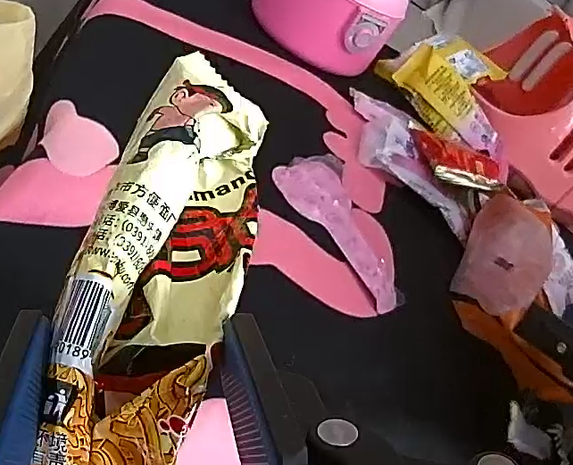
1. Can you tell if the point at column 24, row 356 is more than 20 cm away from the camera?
no
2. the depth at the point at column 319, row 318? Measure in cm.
roughly 25.0 cm
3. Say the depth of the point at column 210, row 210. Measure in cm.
roughly 12.5 cm
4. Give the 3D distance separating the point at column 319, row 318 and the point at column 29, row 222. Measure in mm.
roughly 134 mm
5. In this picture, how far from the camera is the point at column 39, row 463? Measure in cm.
roughly 9.6 cm
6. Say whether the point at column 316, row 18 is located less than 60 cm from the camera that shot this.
yes
